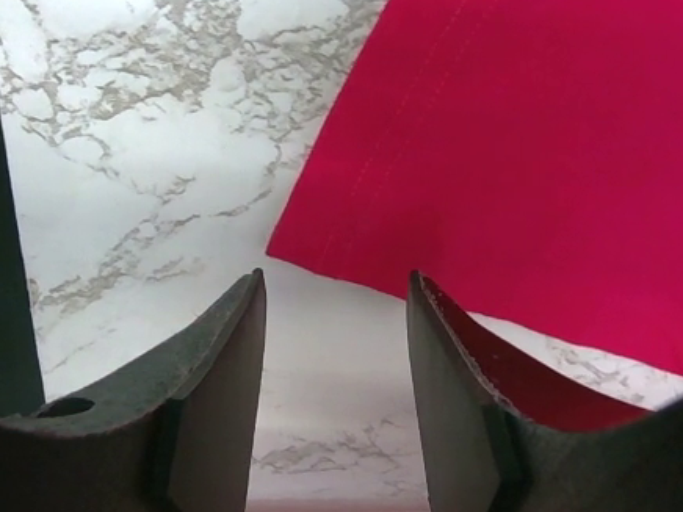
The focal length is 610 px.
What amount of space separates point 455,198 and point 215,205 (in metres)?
0.07

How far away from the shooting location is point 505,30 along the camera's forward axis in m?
0.14

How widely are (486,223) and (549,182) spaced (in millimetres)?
21

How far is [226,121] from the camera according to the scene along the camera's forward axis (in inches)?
6.17

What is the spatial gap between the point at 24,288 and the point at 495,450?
0.17m

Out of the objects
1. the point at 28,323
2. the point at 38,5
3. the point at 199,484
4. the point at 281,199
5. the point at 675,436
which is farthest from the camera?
the point at 28,323

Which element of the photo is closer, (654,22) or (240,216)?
(654,22)

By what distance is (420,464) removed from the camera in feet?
0.81

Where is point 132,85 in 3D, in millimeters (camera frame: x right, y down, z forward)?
(-52, -43, 150)

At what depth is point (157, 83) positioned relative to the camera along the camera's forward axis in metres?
0.15

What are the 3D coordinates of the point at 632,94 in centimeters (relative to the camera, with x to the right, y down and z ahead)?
(7.6, -4.2, 15.6)

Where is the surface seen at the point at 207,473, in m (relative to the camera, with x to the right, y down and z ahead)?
(-0.019, 0.030, 0.088)

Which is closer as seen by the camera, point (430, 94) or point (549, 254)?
point (430, 94)

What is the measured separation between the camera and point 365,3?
5.54 inches

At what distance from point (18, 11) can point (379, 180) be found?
0.322ft

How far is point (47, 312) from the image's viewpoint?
192 millimetres

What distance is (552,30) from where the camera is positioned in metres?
0.14

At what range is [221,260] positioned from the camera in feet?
0.60

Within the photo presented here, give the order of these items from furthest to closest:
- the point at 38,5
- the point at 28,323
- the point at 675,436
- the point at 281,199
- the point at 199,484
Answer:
the point at 28,323
the point at 281,199
the point at 38,5
the point at 199,484
the point at 675,436

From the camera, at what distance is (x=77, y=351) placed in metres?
0.20

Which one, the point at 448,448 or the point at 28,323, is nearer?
the point at 448,448

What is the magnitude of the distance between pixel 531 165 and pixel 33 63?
0.13m

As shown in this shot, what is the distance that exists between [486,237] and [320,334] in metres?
0.06
